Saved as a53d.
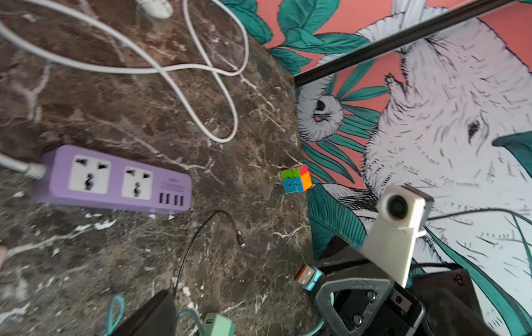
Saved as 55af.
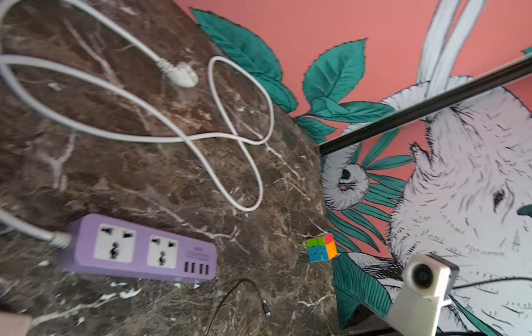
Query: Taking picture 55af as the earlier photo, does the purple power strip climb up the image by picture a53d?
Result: Yes.
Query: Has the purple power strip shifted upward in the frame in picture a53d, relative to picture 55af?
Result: Yes.
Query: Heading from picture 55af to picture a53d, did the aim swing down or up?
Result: Down.
